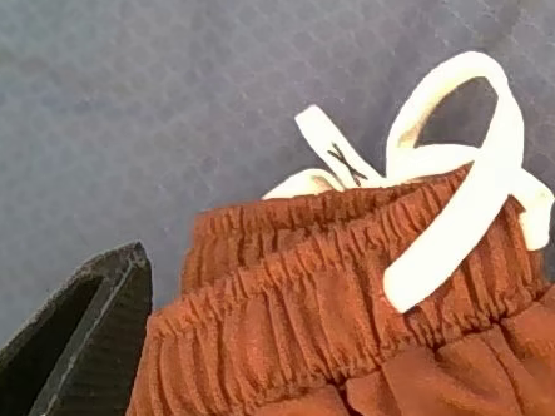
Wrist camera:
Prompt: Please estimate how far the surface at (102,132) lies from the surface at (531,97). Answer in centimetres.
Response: 14.3

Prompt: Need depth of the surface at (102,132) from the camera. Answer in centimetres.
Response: 28.8

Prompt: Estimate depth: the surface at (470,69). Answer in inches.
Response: 8.9

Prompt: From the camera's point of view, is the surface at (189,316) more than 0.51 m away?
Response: No.

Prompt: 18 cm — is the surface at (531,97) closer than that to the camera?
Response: No.

